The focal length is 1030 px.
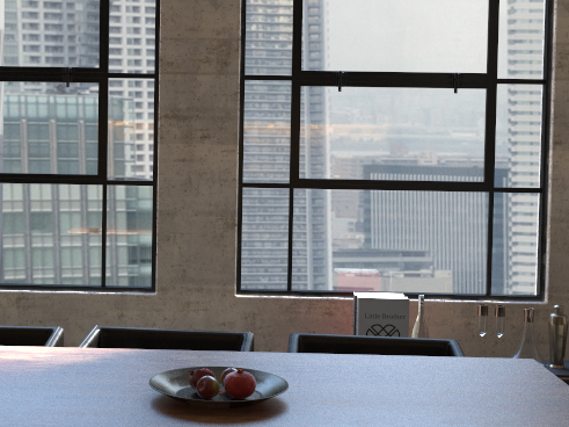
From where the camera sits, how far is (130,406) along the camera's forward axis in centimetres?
309

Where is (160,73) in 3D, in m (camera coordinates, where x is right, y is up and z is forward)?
(-0.71, 0.80, 5.84)

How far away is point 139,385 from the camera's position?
334 cm

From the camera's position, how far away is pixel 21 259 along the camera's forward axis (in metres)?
5.96

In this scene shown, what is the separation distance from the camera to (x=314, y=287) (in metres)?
6.07

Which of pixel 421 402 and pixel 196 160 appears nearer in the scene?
pixel 421 402

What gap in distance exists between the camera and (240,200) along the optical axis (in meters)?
5.98

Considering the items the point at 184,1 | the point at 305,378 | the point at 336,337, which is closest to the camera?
the point at 305,378

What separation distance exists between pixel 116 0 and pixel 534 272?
2.89 metres

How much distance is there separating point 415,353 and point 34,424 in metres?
1.93

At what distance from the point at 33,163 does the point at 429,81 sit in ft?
7.71

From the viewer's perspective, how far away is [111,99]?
233 inches

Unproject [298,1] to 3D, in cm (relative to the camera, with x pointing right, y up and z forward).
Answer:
(8, 122, 592)

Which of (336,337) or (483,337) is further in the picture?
(483,337)

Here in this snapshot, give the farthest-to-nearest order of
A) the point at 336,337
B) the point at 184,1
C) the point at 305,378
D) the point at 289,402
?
1. the point at 184,1
2. the point at 336,337
3. the point at 305,378
4. the point at 289,402

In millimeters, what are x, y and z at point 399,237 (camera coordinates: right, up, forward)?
(661, -135, 6076)

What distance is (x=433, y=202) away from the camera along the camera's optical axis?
6068mm

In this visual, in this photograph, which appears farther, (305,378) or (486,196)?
(486,196)

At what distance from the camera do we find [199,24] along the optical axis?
230 inches

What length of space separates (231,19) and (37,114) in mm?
1257

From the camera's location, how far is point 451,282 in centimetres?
612

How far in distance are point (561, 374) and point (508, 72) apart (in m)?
1.72

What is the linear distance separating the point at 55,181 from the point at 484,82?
2553 millimetres
